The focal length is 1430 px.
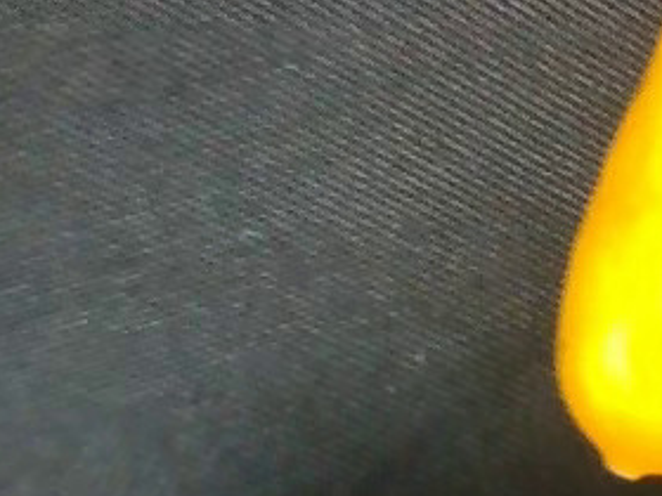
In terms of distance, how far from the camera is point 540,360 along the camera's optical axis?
0.27 m

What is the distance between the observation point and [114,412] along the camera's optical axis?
259mm

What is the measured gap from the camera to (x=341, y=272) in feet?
0.86

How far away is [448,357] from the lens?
0.882 feet

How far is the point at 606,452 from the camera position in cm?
24.9

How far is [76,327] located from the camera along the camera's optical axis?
0.26m

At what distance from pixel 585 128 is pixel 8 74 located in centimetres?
10.4

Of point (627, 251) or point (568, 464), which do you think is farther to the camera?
point (568, 464)

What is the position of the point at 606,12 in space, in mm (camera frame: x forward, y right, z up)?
(268, 51, 43)

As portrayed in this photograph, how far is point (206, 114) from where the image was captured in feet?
0.84

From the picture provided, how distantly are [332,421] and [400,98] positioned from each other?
6.1 cm

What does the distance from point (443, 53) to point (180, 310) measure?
0.07m

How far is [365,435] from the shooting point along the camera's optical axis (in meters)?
0.27

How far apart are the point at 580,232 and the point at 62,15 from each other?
0.10m

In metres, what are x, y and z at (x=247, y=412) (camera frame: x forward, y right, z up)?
(0.263, -0.015, -0.030)

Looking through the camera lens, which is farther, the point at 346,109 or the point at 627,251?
the point at 346,109

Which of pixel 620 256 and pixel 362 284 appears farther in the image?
pixel 362 284

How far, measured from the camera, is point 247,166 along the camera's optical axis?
25.9 cm

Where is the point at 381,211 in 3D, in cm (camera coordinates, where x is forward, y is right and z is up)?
(26.4, 0.9, 0.7)

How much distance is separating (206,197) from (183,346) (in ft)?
0.09

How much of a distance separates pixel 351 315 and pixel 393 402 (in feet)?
0.06
